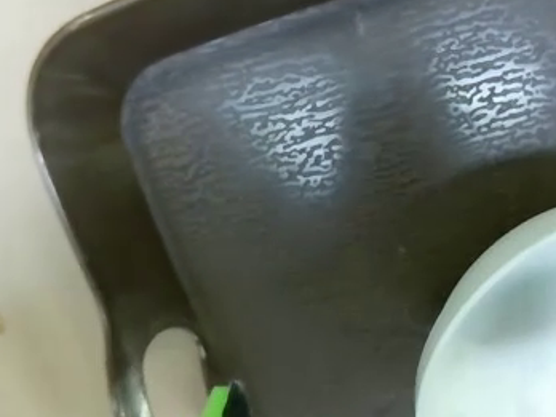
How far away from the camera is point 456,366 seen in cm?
16.5

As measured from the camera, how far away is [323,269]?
0.608 ft

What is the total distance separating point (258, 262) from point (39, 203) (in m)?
0.075

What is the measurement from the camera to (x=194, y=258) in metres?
0.185

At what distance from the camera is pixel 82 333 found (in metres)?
0.195

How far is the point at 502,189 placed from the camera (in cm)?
17.3

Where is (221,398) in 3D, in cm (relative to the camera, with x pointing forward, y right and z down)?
(12.9, -1.4, 4.4)

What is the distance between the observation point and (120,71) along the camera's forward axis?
0.544 ft

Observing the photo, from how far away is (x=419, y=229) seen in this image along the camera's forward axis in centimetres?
17.9

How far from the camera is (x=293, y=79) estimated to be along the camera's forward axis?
0.167m

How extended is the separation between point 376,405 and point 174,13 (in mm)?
150

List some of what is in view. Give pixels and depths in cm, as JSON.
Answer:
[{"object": "tray", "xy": [337, 194], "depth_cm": 17.7}]

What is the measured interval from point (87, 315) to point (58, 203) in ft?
0.133

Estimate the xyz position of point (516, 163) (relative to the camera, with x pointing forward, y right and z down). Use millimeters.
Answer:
(170, 74, -14)

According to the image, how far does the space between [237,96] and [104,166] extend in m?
0.047
